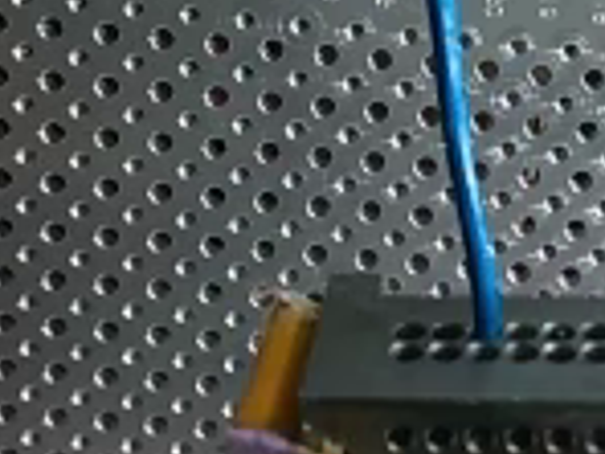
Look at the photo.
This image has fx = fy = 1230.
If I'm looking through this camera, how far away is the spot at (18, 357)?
51.9 cm
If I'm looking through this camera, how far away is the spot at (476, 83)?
45.1 cm
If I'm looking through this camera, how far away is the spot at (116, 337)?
51.0 cm
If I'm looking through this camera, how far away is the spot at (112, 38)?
47.0 cm
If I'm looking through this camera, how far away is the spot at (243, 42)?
45.9 cm
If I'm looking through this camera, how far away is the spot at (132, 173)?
48.5 cm
